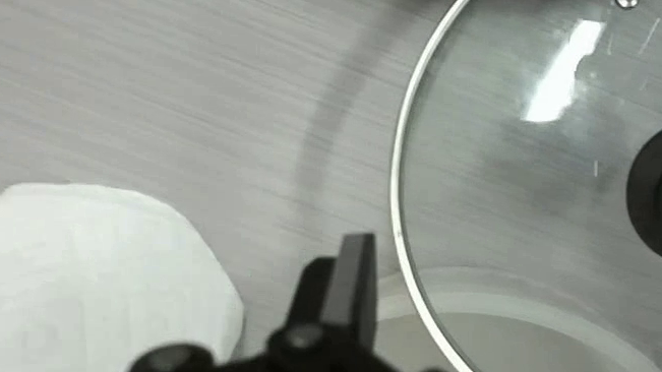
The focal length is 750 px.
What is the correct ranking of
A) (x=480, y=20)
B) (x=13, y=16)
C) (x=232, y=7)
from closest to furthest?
(x=480, y=20) < (x=232, y=7) < (x=13, y=16)

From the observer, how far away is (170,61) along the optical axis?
0.378m

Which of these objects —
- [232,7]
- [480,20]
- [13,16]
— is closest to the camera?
[480,20]

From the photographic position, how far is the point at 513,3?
12.95 inches

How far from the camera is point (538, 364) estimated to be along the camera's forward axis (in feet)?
1.292

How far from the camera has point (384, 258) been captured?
39.8cm

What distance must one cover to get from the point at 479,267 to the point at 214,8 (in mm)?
185

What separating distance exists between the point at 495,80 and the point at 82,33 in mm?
201

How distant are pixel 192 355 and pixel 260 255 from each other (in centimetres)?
29.9

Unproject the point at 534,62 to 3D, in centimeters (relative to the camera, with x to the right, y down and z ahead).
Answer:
(9.4, -5.8, 33.7)

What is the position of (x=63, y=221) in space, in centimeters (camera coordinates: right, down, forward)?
(-12.9, 1.7, 39.0)

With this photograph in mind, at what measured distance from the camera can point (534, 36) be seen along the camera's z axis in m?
0.332

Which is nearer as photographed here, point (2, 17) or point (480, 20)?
point (480, 20)

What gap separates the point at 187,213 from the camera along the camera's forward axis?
41.1 centimetres

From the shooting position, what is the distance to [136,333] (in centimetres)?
33.5

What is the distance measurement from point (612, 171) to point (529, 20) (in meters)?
0.085

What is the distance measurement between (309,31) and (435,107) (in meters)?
0.070

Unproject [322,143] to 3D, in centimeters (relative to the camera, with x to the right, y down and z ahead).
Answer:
(-0.3, -2.1, 37.8)

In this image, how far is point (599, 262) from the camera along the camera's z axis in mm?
370

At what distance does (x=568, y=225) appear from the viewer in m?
0.365

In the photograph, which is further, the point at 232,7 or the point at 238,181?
the point at 238,181

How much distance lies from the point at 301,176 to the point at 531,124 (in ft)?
0.392

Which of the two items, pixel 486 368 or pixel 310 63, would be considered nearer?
pixel 310 63
